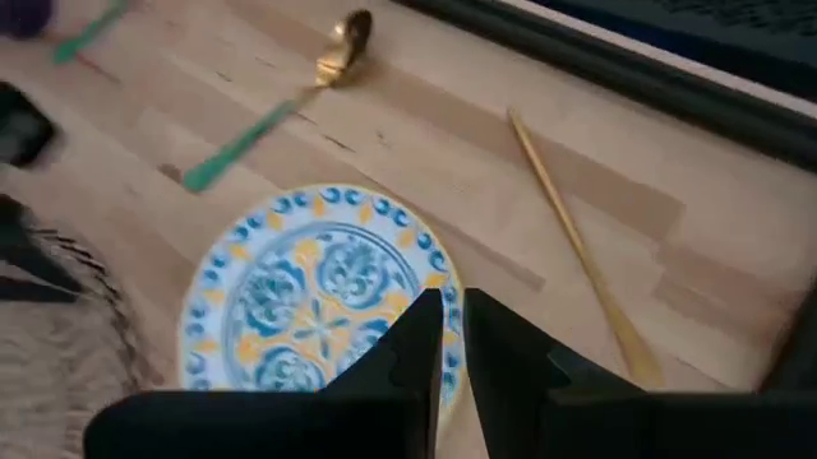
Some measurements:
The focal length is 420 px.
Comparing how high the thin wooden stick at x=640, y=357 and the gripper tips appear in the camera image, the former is lower.
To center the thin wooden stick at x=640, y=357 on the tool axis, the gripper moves 12 centimetres right and 10 centimetres down.
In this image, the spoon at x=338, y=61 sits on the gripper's left.
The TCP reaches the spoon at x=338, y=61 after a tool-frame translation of 7 centimetres left, 7 centimetres up and 25 centimetres forward.
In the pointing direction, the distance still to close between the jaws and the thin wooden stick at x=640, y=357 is 11 centimetres.
